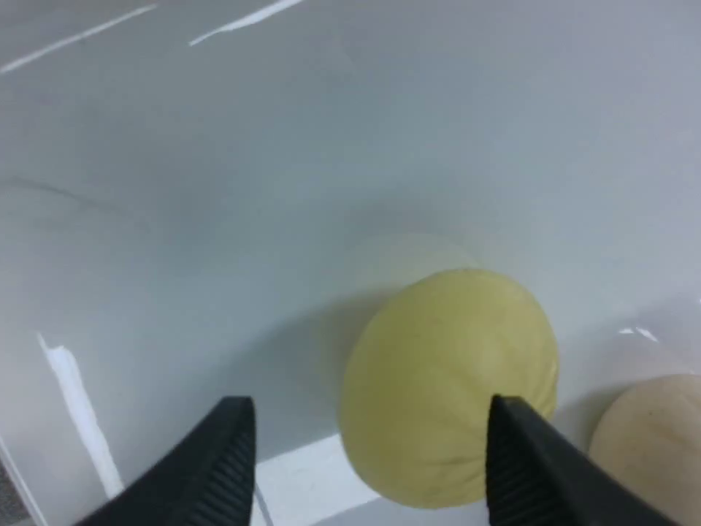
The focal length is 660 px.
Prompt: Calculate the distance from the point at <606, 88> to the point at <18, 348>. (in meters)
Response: 0.146 m

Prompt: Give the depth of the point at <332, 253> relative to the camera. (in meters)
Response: 0.155 m

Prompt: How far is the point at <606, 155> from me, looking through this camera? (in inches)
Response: 6.6 in

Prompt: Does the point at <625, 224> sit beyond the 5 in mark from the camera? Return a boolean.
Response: True

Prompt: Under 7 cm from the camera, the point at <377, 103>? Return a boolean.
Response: False

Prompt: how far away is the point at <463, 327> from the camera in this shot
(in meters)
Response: 0.133 m

